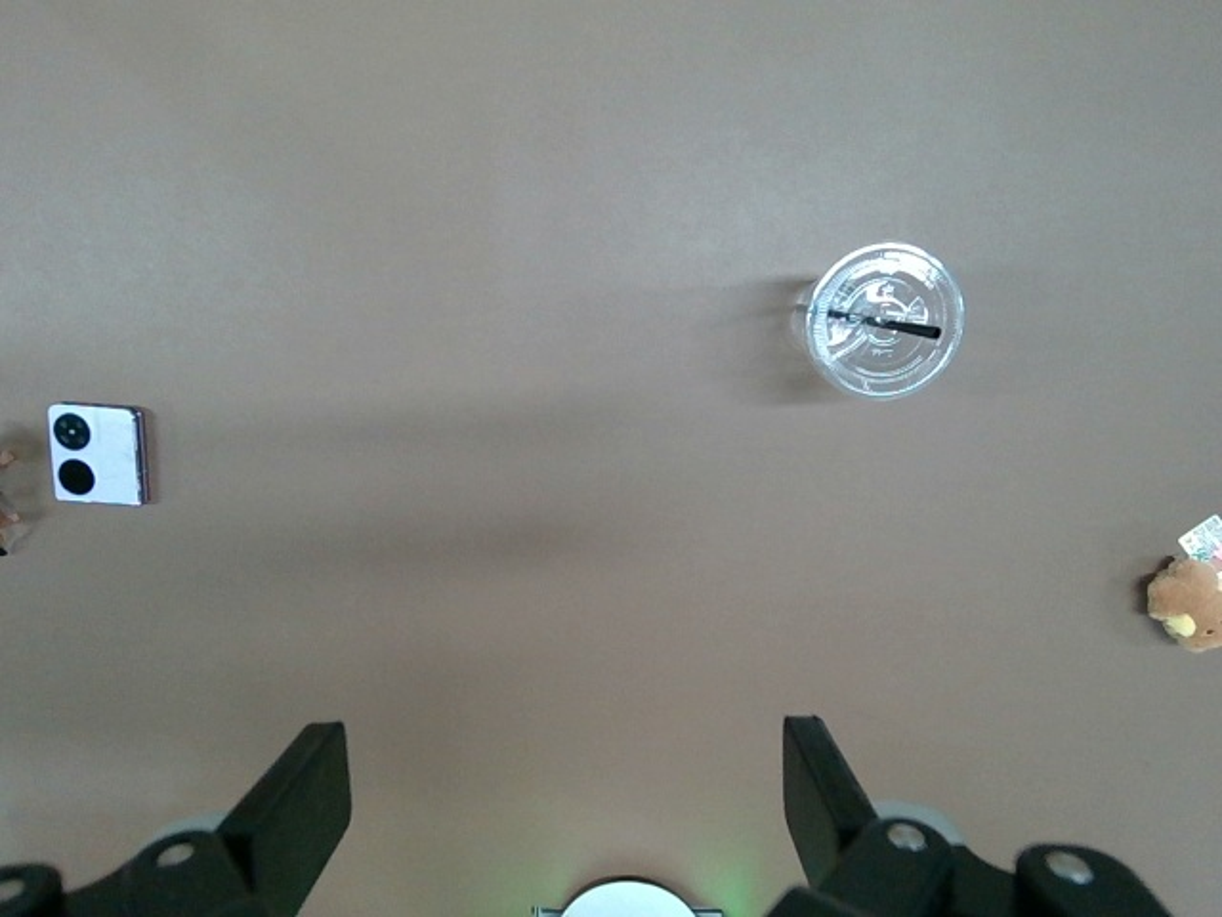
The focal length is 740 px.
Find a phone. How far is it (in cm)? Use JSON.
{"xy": [100, 457], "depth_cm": 62.3}
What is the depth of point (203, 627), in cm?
67.3
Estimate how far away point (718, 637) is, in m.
0.66
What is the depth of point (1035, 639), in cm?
64.9
